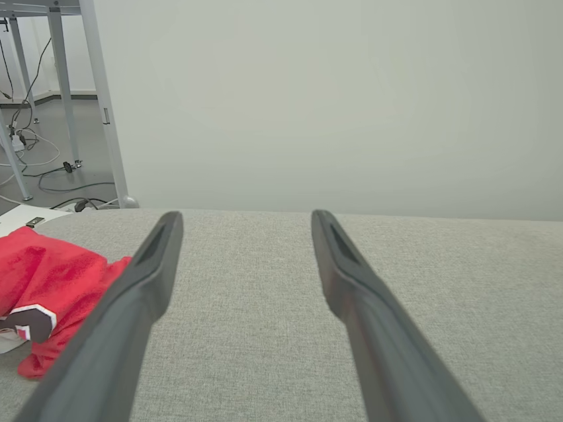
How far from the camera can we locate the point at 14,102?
2.278 meters

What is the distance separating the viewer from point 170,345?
0.268 meters

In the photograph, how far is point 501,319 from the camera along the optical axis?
1.069 feet

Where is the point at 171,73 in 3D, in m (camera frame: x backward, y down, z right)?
(-0.592, -0.268, -0.213)

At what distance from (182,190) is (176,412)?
0.559 meters

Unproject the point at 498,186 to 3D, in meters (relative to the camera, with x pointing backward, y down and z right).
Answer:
(-0.712, -0.052, 0.436)

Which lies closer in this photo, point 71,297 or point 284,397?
point 71,297

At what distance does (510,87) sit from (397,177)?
24.0 centimetres

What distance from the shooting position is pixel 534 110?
63.1cm

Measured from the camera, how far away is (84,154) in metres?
1.629

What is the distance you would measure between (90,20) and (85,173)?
3.528 feet

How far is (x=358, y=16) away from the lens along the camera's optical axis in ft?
1.800

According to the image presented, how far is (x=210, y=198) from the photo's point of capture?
2.416ft

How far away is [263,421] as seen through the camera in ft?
0.748

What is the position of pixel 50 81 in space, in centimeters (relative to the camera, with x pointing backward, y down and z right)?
(-253.8, -115.7, -204.4)

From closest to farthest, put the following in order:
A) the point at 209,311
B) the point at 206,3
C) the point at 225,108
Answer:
the point at 209,311, the point at 206,3, the point at 225,108

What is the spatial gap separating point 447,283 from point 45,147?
6.927 feet

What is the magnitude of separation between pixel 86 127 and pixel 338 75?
2.087 m

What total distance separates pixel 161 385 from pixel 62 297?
101 mm

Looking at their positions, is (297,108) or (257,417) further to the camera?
(297,108)

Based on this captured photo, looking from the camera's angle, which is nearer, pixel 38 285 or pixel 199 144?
pixel 38 285

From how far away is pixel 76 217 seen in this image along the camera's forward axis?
0.457 meters

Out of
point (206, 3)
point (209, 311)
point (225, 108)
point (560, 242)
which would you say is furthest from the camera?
point (225, 108)
